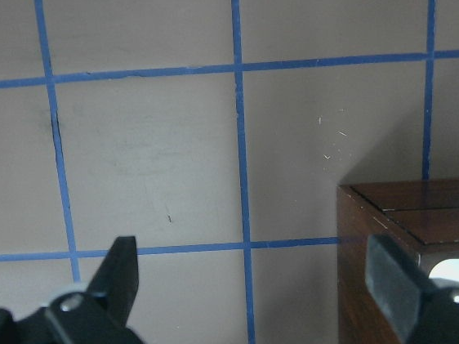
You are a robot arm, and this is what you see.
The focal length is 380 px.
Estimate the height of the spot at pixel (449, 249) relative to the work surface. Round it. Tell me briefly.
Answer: The spot at pixel (449, 249) is 21cm above the work surface.
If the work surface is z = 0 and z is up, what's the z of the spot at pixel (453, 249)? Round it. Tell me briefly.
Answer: The spot at pixel (453, 249) is 21cm above the work surface.
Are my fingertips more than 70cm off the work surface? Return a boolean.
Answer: False
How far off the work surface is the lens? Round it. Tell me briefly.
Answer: The lens's height over the work surface is 49cm.
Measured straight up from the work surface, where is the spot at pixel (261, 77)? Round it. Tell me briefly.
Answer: Measured up from the work surface, the spot at pixel (261, 77) is at 0cm.
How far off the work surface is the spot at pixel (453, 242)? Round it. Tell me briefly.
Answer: The spot at pixel (453, 242) is 20cm above the work surface.
